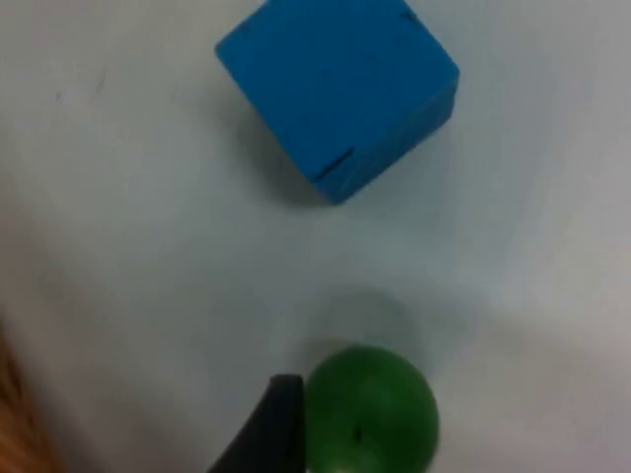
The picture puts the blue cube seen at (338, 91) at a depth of 164 mm.
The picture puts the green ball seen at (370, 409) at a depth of 163 mm.
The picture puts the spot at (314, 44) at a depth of 167 mm.
